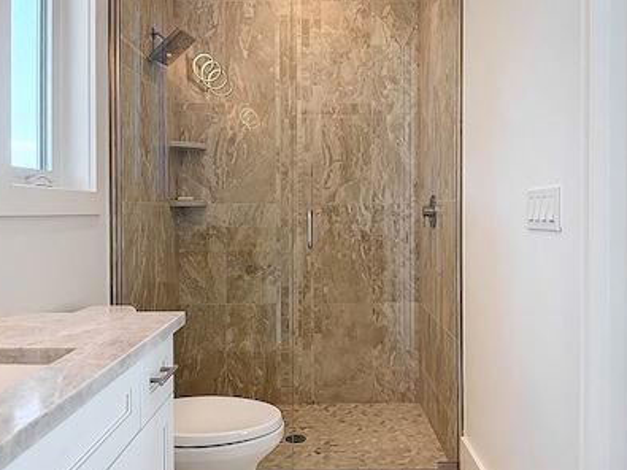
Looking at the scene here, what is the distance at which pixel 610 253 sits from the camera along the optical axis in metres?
1.26

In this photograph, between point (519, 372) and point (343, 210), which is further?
point (343, 210)

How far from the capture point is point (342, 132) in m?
3.06

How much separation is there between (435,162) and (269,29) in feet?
3.25

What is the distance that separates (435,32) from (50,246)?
71.3 inches

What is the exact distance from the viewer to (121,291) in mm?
2640

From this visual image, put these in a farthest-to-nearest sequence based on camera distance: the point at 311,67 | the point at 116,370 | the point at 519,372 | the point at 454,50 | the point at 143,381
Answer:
the point at 311,67
the point at 454,50
the point at 519,372
the point at 143,381
the point at 116,370

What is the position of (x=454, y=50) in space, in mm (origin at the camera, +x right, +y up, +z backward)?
(571, 746, -2557)

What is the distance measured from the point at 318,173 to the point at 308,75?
1.54 ft

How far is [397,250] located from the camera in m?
3.19

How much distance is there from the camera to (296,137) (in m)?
3.00

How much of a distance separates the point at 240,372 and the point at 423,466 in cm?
92

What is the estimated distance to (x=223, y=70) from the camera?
2.95 metres

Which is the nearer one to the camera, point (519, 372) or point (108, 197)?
point (519, 372)

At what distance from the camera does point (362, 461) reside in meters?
2.68

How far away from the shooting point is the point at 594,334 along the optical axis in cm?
129

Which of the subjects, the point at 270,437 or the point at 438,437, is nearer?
the point at 270,437

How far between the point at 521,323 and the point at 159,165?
69.6 inches

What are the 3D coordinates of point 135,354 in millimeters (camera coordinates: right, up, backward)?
(-311, -209, -1155)

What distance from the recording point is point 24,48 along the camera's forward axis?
208 cm

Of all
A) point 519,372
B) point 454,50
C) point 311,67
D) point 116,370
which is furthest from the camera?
point 311,67

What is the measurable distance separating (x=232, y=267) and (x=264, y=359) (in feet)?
1.51

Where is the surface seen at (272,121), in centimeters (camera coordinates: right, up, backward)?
(-19, 53, -299)
